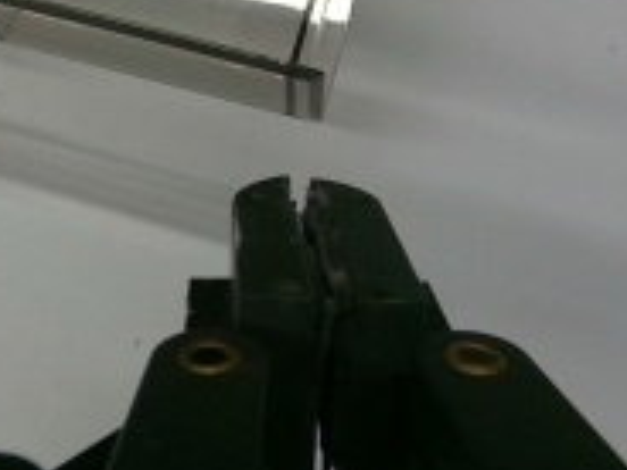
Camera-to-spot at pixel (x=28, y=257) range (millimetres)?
189 mm
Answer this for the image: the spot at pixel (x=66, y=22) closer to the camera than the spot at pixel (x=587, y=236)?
yep
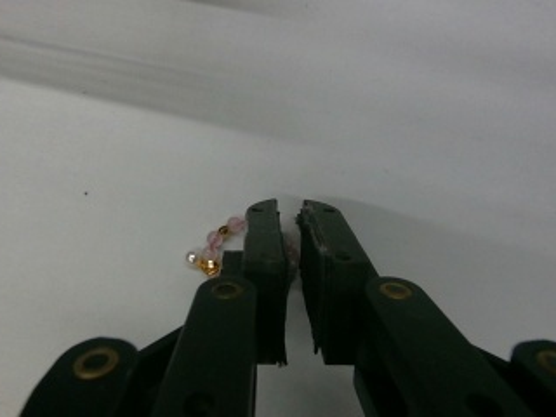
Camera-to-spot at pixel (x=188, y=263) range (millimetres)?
112 mm
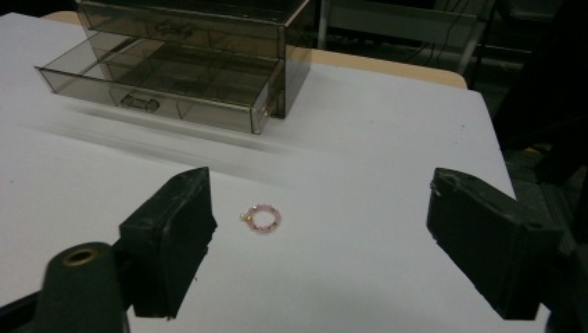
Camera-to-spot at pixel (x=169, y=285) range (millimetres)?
68 mm
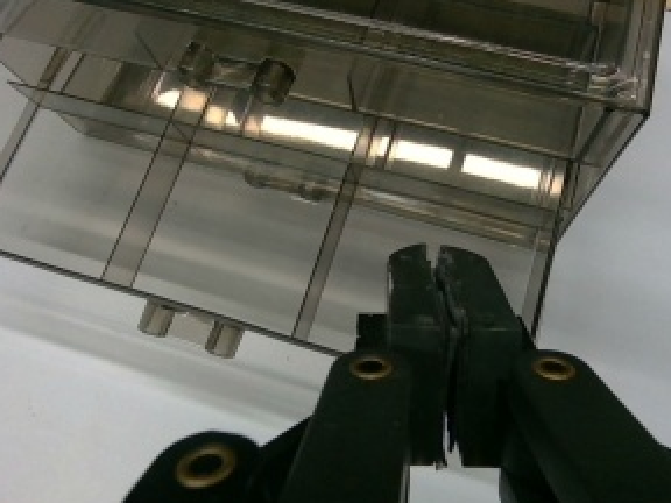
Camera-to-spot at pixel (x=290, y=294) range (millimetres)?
223 mm
